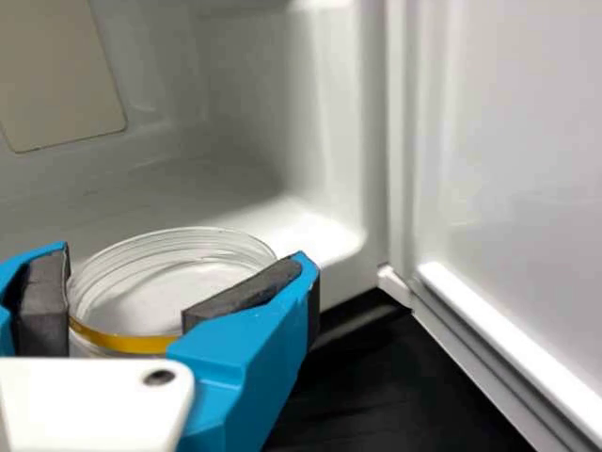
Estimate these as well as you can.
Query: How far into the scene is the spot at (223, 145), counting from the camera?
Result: 43.6 centimeters
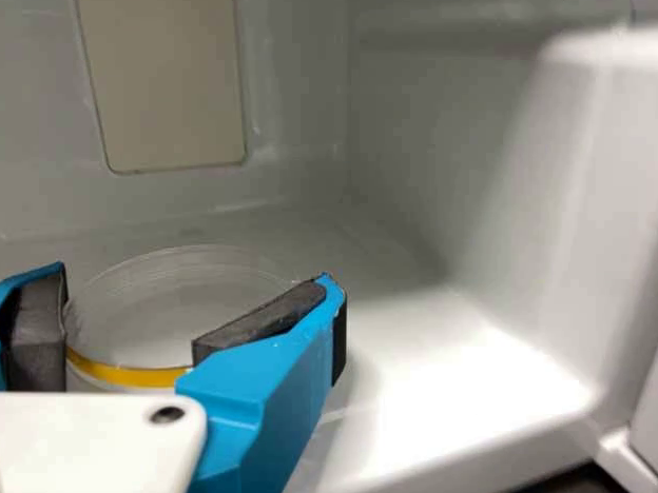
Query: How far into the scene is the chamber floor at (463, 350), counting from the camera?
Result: 22.3 centimeters
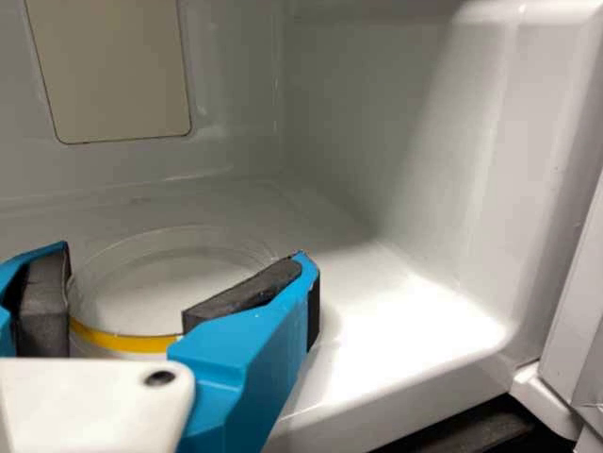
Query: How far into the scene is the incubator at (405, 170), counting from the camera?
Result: 23.3 centimeters
